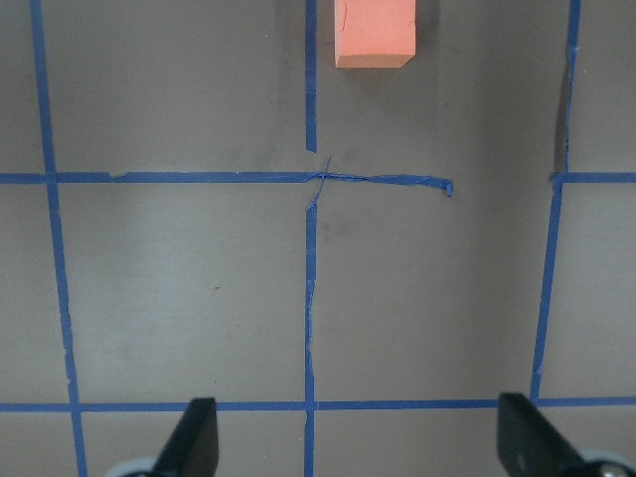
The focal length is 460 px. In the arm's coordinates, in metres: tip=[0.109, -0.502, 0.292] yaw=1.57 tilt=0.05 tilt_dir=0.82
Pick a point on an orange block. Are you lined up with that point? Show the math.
Orange block: at (374, 29)
Going straight down, the gripper lands at: (324, 258)
Gap right in the picture ≈ 0.041 m
Gap up in the picture ≈ 0.191 m
Picture right, in the arm's axes = (cos(yaw), sin(yaw)) = (cos(1.57), sin(1.57)) = (0.001, 1.000)
Picture up, in the arm's axes = (-sin(yaw), cos(yaw)) = (-1.000, 0.001)
Move = gap right × picture right + gap up × picture up = 0.041 × (0.001, 1.000) + 0.191 × (-1.000, 0.001) = (-0.191, 0.041) m
Goal = tip + move = (0.109, -0.502) + (-0.191, 0.041) = (-0.082, -0.461) m
Length of the move = √((-0.191)² + 0.041²) = 0.195 m
Lined up (within 0.02 m)? 0.195 ≥ 0.02, so no
